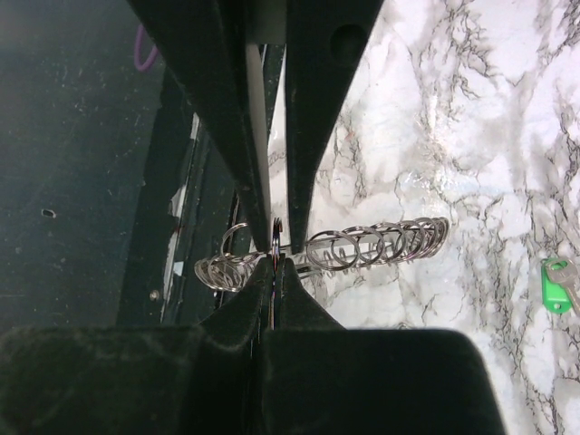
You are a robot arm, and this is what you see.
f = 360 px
gripper close to the green key at (555, 296): should it move right or left to line up? Answer in JSON.
=> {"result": "right"}
Give the horizontal direction the silver key at (565, 275) has to move in to be centred in the image. Answer in JSON.
=> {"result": "left"}
